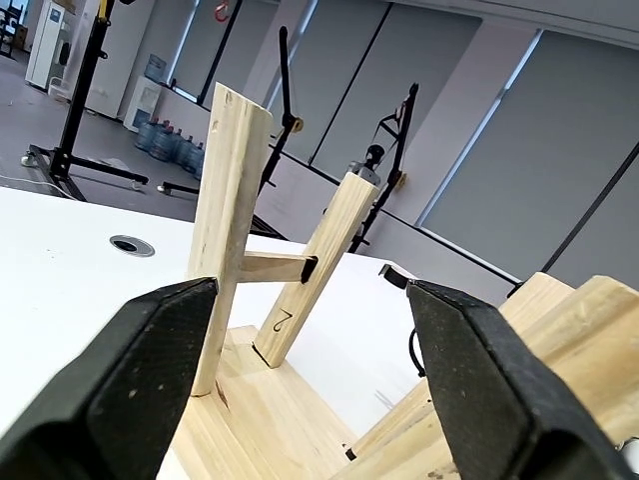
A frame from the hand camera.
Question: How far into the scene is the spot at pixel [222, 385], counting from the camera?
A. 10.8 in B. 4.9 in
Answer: A. 10.8 in

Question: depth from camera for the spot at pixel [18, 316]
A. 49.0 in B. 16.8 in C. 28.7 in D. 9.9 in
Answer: D. 9.9 in

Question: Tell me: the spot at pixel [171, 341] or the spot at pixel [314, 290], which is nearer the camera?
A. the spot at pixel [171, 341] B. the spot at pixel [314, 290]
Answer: A. the spot at pixel [171, 341]

